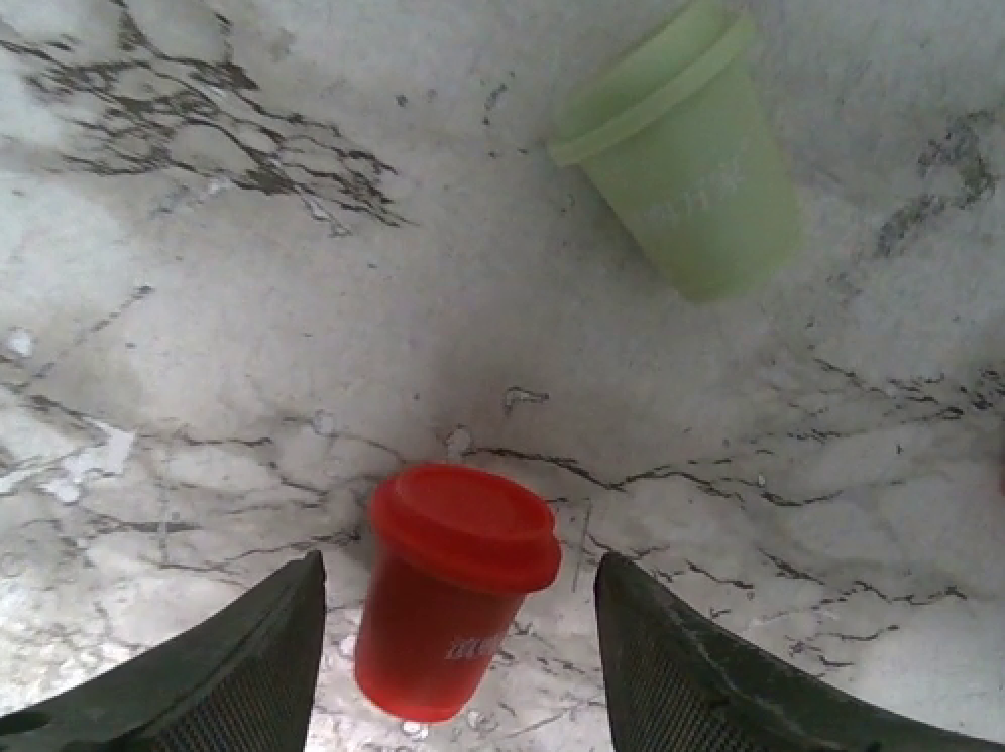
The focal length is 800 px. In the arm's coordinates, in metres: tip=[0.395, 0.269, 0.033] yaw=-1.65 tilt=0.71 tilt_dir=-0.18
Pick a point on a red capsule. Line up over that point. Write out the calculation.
Red capsule: at (449, 601)
Going straight down, the gripper lands at: (442, 580)
Offset right in the image ≈ 0.000 m
Offset up in the image ≈ 0.000 m
Image right, in the arm's axes = (cos(yaw), sin(yaw)) = (cos(-1.65), sin(-1.65)) = (-0.079, -0.997)
Image up, in the arm's axes = (-sin(yaw), cos(yaw)) = (0.997, -0.079)
Move = offset right · image right + offset up · image up = 0.000 · (-0.079, -0.997) + 0.000 · (0.997, -0.079) = (0.000, 0.000) m
Goal = tip + move = (0.395, 0.269) + (0.000, 0.000) = (0.395, 0.269) m
Distance to move = √(0.000² + 0.000²) = 0.000 m
Lined up to begin with (within 0.02 m)? 0.000 < 0.02, so yes
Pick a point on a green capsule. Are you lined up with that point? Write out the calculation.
Green capsule: at (681, 148)
Going straight down, the gripper lands at: (442, 580)
Offset right in the image ≈ 0.037 m
Offset up in the image ≈ 0.074 m
Image right, in the arm's axes = (cos(yaw), sin(yaw)) = (cos(-1.65), sin(-1.65)) = (-0.079, -0.997)
Image up, in the arm's axes = (-sin(yaw), cos(yaw)) = (0.997, -0.079)
Move = offset right · image right + offset up · image up = 0.037 · (-0.079, -0.997) + 0.074 · (0.997, -0.079) = (0.071, -0.043) m
Goal = tip + move = (0.395, 0.269) + (0.071, -0.043) = (0.466, 0.226) m
Distance to move = √(0.071² + (-0.043)²) = 0.083 m
Lined up (within 0.02 m)? 0.083 ≥ 0.02, so no
